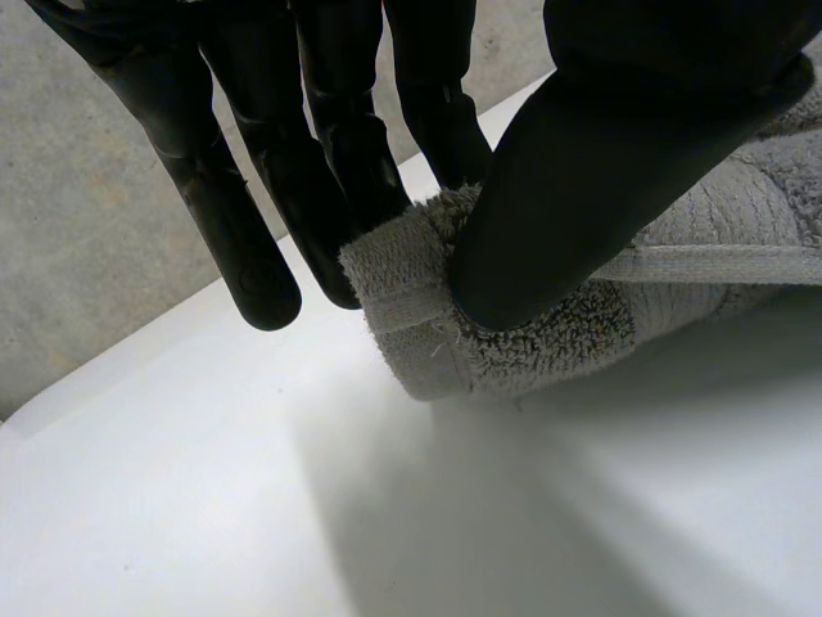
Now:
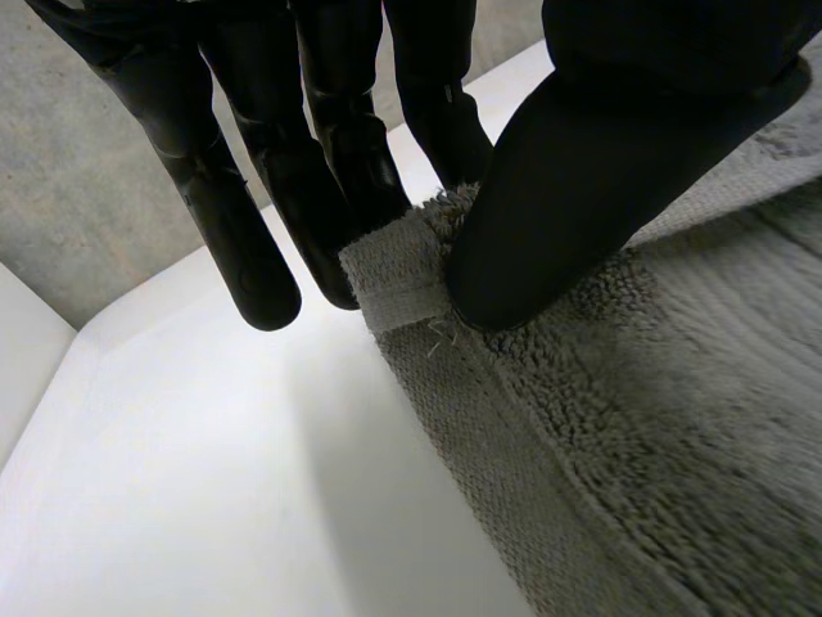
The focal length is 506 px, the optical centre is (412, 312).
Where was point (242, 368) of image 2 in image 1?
[129, 449]
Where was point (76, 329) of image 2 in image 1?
[3, 420]
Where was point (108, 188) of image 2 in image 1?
[38, 288]
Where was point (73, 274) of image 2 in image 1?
[2, 368]
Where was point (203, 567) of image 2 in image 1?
out of view
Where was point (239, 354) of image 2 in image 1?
[131, 437]
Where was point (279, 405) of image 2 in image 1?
[148, 480]
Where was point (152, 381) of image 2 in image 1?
[56, 465]
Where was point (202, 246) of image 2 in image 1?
[128, 335]
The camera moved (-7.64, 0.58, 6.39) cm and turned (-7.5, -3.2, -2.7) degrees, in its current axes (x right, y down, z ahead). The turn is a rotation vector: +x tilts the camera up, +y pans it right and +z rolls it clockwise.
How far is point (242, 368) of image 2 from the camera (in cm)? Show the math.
Match in image 1: (129, 449)
Lens distortion: small
Corrected for the turn = (129, 449) rotated by (7.5, 3.2, 2.7) degrees = (167, 365)
Disparity in x = 167 - 242 = -75 px
Pixels from centre = 167 - 412 = -245 px
Depth = (focal length * move right - pixels from centre * move ahead) / disparity = (506 * (-7.64) - (-245) * 6.39) / (-75) = (-3865.84 - (-1565.55)) / (-75) = -2300.29 / (-75) = 30.7 cm
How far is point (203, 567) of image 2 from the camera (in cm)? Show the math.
Match in image 1: out of view, so can't triangulate
Depth by eye ~ 18.9 cm
